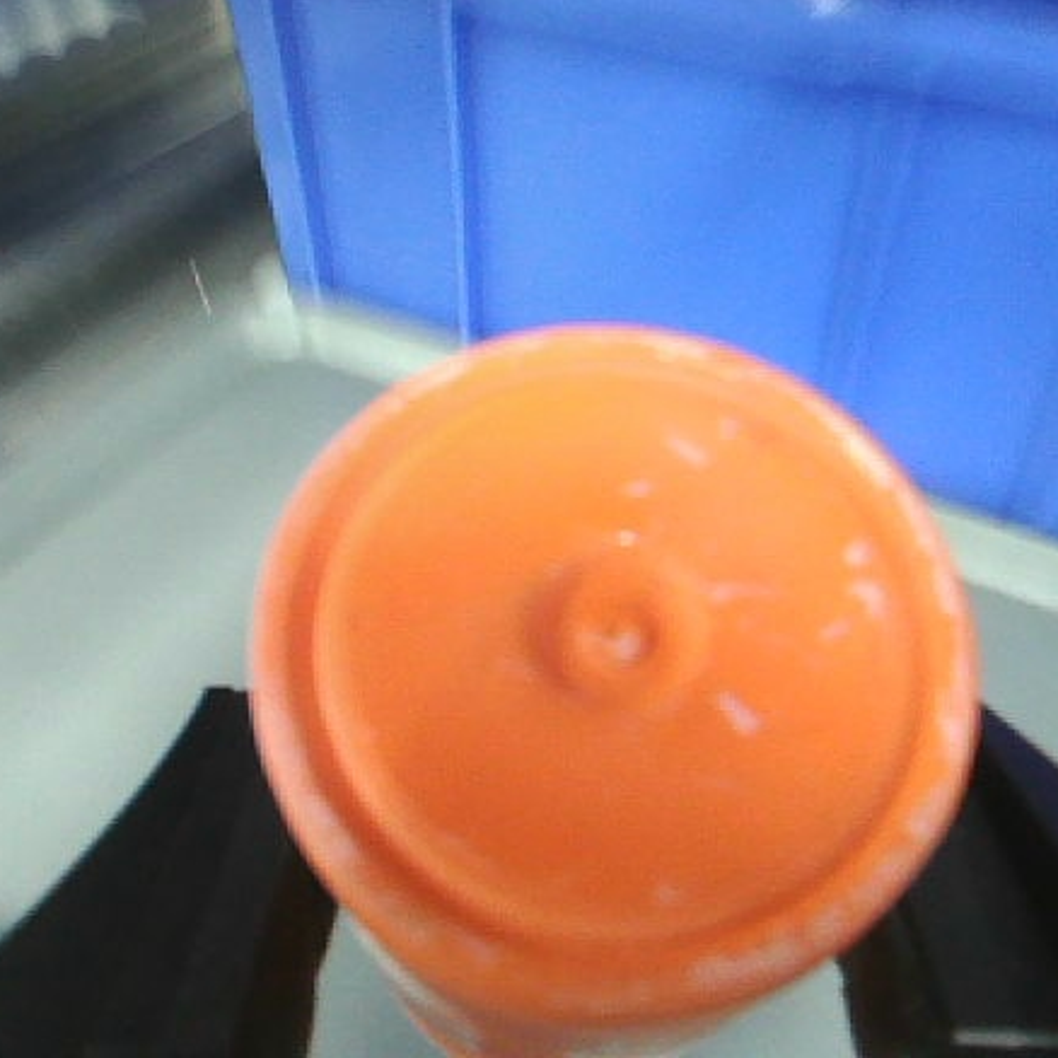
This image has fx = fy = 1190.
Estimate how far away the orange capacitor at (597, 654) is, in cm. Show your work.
Real size ~ 5.0 cm
Edge pixels: (412, 377), (810, 973)
Size in pixels = sqrt((810 - 412)**2 + (973 - 377)**2) = 717 px
Depth = focal length * real size / size in pixels = 1190 * 5.0 / 717 = 8.3 cm
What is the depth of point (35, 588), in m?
0.374
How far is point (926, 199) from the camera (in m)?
0.331
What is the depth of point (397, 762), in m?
0.078
